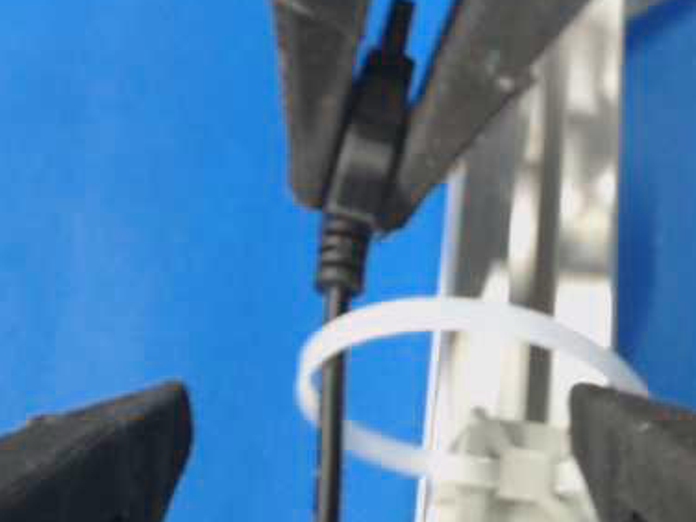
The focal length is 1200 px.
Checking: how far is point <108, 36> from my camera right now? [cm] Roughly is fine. The camera is 26 centimetres from point <108, 36>.
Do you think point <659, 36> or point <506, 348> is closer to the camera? That's point <506, 348>.
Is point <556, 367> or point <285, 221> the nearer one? It's point <556, 367>.
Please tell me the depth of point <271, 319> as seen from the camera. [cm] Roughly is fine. About 23 centimetres.
